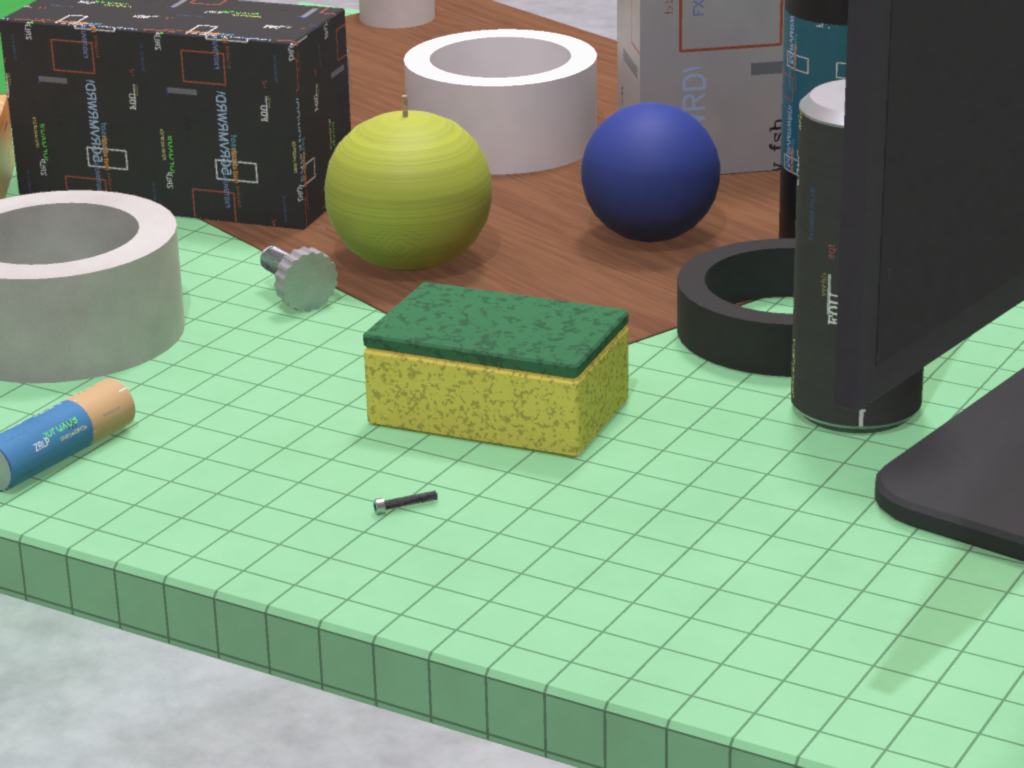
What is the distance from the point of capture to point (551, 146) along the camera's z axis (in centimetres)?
124.8

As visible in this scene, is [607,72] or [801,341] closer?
[801,341]

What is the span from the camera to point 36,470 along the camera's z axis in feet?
3.06

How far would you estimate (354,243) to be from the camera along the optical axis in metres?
1.10

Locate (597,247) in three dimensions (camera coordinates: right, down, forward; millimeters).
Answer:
(41, -66, 1149)

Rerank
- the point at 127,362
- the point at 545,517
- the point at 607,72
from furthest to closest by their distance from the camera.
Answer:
the point at 607,72 > the point at 127,362 > the point at 545,517

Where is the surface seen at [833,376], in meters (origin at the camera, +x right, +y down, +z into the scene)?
(0.127, -0.003, 0.947)

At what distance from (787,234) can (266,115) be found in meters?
0.26

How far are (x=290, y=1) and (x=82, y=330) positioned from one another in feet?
13.16

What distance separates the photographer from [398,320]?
0.97 metres

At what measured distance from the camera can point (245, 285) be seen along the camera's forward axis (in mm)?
1117

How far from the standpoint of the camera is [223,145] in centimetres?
117.4

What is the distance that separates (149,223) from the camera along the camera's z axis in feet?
3.47

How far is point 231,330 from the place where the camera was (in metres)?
1.07

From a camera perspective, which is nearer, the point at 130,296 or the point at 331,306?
the point at 130,296

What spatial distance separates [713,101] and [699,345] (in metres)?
0.23

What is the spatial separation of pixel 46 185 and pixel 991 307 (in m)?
0.62
